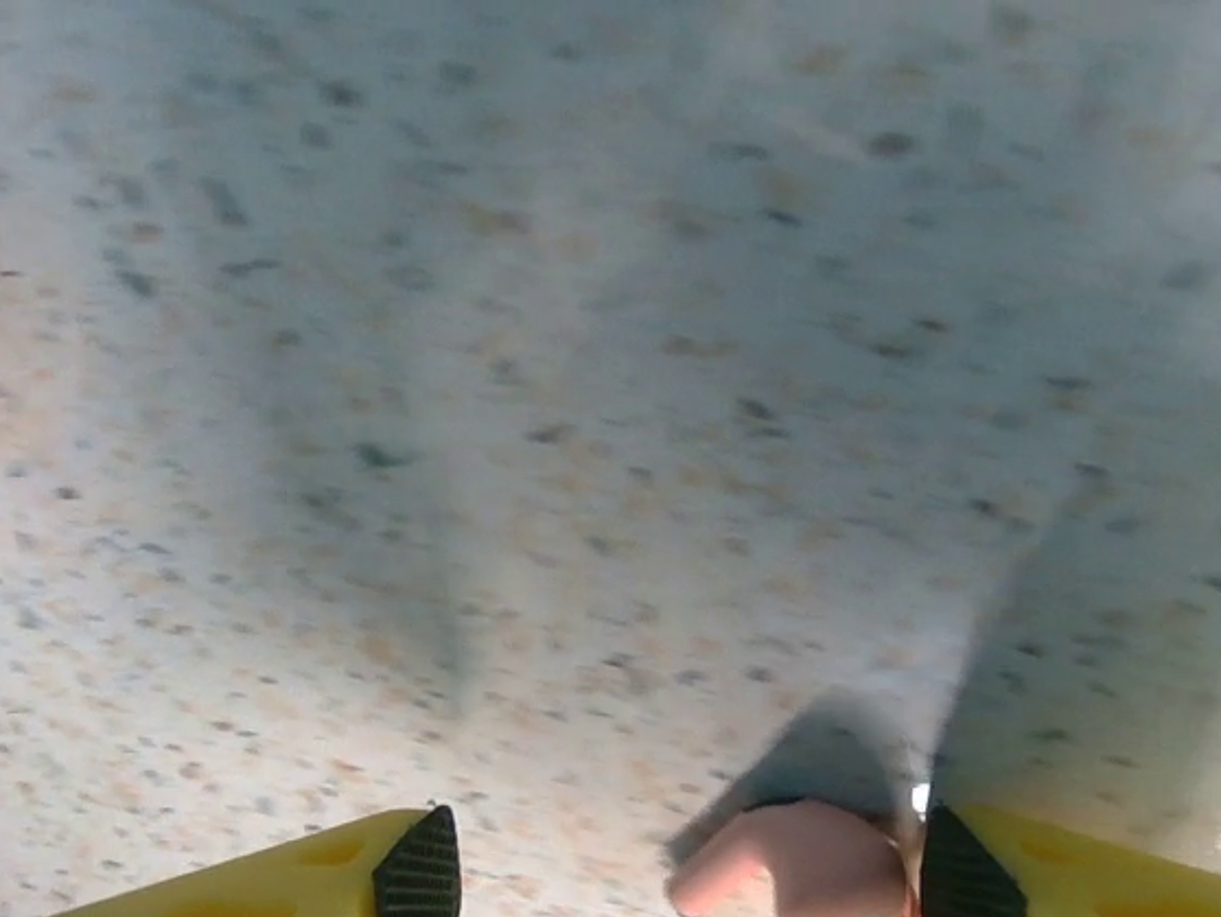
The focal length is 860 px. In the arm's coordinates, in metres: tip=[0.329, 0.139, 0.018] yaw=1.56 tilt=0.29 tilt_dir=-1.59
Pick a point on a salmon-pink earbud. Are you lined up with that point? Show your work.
Salmon-pink earbud: at (815, 883)
Where the gripper would land: (710, 791)
Gap right in the image ≈ 0.014 m
Gap up in the image ≈ -0.004 m
Image right, in the arm's axes = (cos(yaw), sin(yaw)) = (cos(1.56), sin(1.56)) = (0.011, 1.000)
Image up, in the arm's axes = (-sin(yaw), cos(yaw)) = (-1.000, 0.011)
Move = gap right × image right + gap up × image up = 0.014 × (0.011, 1.000) + (-0.004) × (-1.000, 0.011) = (0.004, 0.014) m
New position = tip + move = (0.329, 0.139) + (0.004, 0.014) = (0.333, 0.153) m
Distance to move = √(0.004² + 0.014²) = 0.015 m
Lined up (within 0.02 m)? 0.015 < 0.02, so yes
